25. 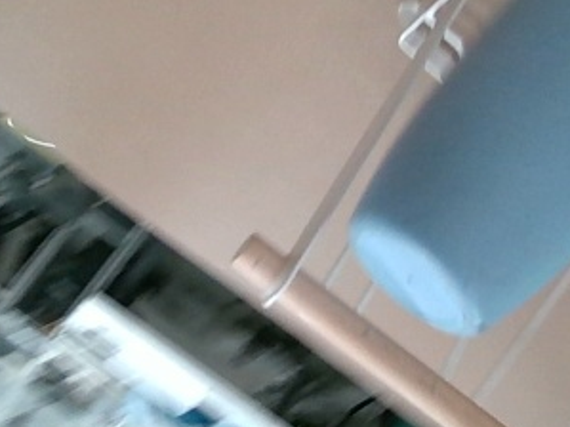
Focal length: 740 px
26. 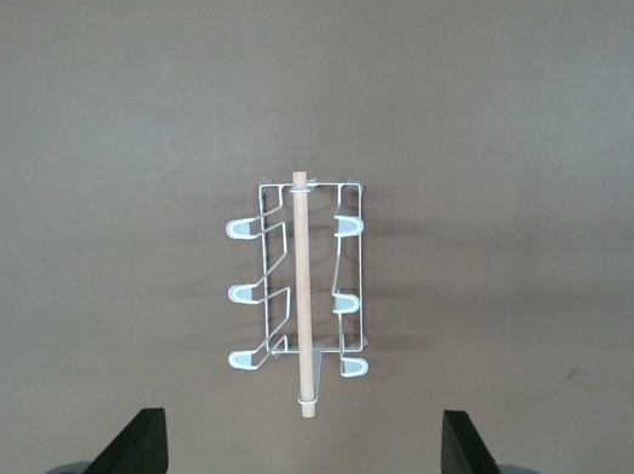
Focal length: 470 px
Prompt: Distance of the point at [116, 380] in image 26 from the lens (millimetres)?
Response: 670 millimeters.

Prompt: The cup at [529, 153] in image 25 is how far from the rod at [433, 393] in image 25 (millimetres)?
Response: 100 millimeters.

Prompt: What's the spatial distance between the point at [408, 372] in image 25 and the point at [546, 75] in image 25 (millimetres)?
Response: 112 millimeters.

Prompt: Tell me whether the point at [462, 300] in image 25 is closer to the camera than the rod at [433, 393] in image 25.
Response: Yep.

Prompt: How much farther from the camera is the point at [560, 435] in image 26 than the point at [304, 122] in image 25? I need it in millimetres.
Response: 124 millimeters.

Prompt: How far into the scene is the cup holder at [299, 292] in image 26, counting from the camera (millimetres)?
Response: 459 millimeters.

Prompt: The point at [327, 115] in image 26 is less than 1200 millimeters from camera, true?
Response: Yep.

